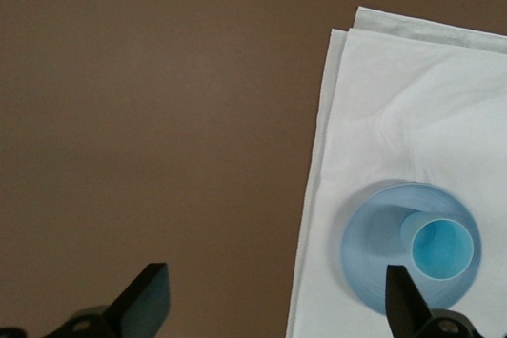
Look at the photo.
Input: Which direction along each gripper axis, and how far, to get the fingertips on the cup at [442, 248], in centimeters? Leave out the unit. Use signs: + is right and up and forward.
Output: (20.0, -10.2, 32.1)
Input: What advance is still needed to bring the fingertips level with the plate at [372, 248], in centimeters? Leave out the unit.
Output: 34.7
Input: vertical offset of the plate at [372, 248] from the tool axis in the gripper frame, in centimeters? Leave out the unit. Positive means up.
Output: -11.1
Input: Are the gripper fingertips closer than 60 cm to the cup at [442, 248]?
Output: yes
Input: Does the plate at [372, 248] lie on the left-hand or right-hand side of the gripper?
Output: right
